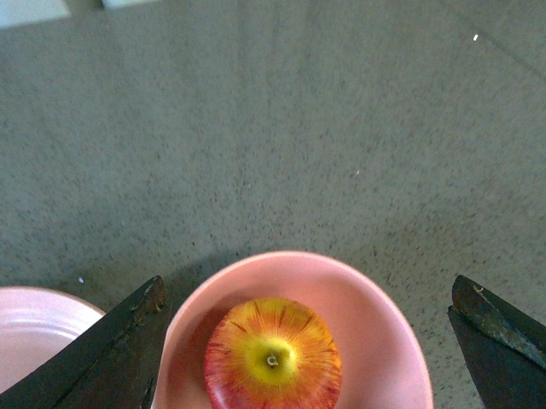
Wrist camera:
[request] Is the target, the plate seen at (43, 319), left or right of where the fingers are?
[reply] Left
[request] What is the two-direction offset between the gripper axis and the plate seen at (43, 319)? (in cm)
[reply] Left 14.7cm, then down 9.0cm
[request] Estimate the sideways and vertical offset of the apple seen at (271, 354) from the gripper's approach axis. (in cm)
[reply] Left 0.9cm, then down 6.9cm
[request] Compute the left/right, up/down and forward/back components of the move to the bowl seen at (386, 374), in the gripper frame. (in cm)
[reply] Right 5.1cm, then down 9.6cm, then forward 3.4cm
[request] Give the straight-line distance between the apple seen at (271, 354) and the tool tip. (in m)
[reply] Approximately 0.075m
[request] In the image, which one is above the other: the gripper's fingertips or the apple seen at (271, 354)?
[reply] The gripper's fingertips
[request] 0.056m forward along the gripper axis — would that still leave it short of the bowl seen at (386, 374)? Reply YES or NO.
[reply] NO
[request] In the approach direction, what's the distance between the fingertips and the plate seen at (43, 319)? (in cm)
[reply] Approximately 6.6cm
